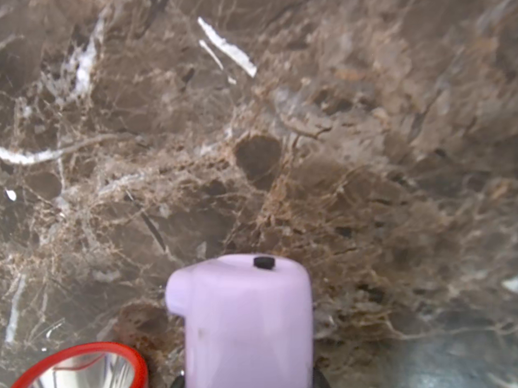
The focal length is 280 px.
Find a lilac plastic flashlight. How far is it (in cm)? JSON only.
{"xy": [257, 360], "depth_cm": 6.6}
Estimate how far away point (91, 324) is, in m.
0.128
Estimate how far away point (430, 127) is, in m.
0.076
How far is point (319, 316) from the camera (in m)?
0.094
